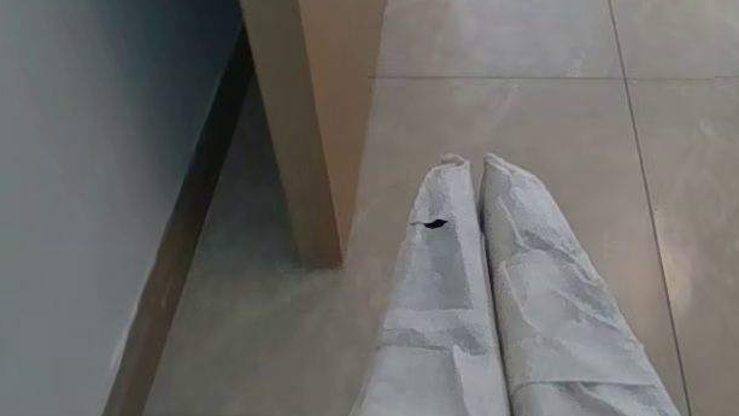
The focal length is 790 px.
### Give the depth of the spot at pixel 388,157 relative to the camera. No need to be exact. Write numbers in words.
One hundred fourteen centimetres

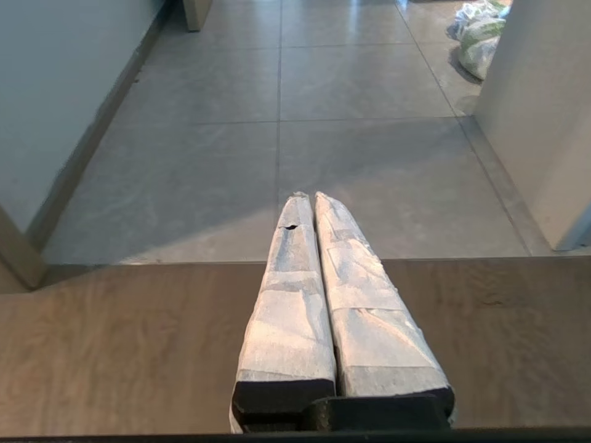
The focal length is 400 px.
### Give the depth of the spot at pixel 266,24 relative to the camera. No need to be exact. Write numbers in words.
Two hundred two centimetres

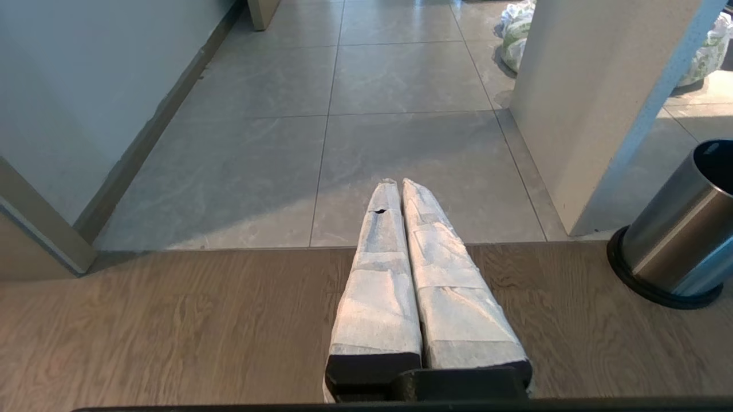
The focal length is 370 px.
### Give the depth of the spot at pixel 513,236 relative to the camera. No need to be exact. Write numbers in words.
Ninety-six centimetres

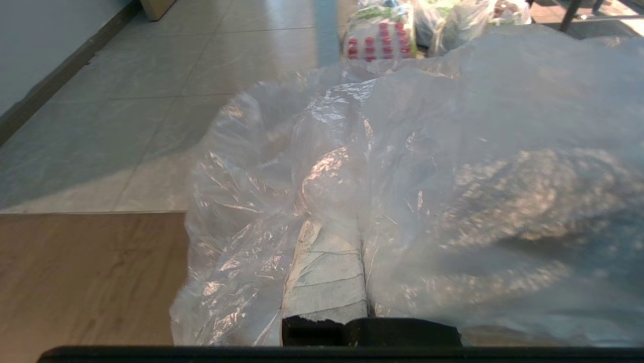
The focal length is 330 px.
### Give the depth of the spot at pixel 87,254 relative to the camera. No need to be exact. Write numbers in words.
Eighty-nine centimetres

